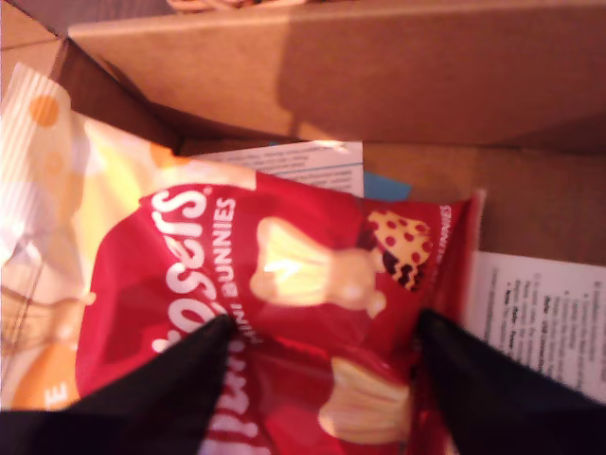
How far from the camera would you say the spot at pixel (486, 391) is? Approx. 92 mm.
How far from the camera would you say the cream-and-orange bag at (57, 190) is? Approx. 129 mm.
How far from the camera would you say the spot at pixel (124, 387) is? Approx. 89 mm.
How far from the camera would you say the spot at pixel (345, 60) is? Approx. 120 mm.
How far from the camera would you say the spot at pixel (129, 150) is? Approx. 132 mm.
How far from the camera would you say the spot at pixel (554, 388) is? Approx. 85 mm.
